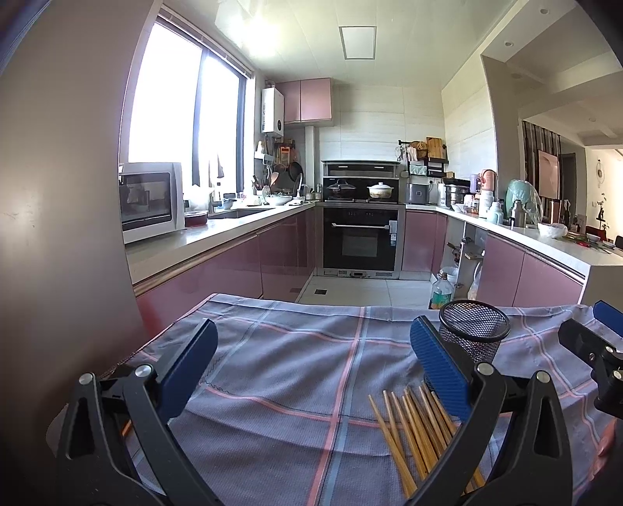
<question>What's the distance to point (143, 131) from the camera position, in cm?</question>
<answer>99.4 centimeters</answer>
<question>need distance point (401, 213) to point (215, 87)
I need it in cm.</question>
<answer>215.0 centimeters</answer>
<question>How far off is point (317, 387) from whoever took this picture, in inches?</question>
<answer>9.8 inches</answer>
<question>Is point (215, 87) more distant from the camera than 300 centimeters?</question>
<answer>no</answer>
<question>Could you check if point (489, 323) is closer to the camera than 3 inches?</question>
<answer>no</answer>
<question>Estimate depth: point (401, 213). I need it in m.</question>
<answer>2.294 meters</answer>
